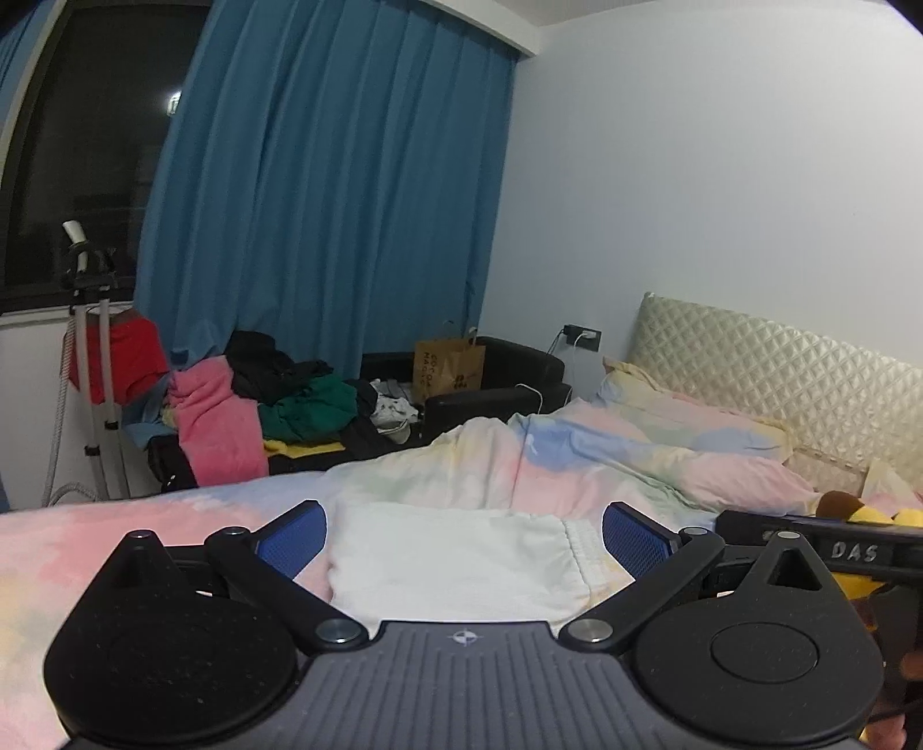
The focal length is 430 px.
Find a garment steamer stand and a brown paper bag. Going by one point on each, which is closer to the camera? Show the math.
Garment steamer stand: at (106, 360), depth ~ 97.7 cm
Brown paper bag: at (450, 363), depth ~ 168.1 cm
Comparison: 97.7 < 168.1
Closer to the camera: garment steamer stand
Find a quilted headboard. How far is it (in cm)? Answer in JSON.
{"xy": [778, 380], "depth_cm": 109.5}
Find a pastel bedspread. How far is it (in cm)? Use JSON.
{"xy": [519, 468], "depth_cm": 95.0}
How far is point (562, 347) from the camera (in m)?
1.718
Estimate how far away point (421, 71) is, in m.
1.481
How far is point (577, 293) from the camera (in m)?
1.639
